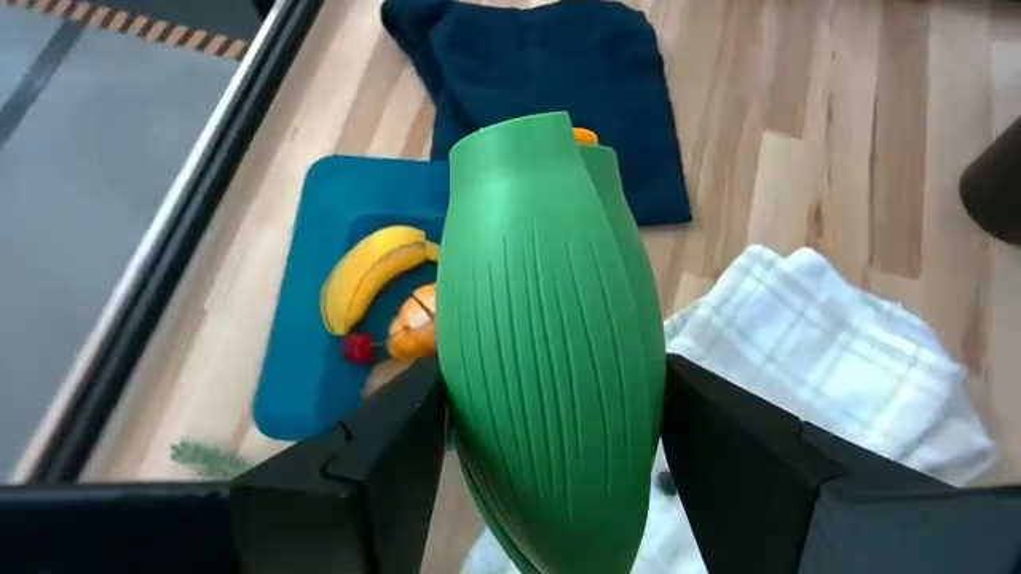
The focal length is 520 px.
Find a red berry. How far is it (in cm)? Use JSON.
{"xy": [359, 349], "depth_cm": 35.5}
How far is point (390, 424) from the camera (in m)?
0.07
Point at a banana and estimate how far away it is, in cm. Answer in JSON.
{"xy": [394, 249], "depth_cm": 36.5}
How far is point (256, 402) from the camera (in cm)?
29.4
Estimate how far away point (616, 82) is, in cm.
44.3
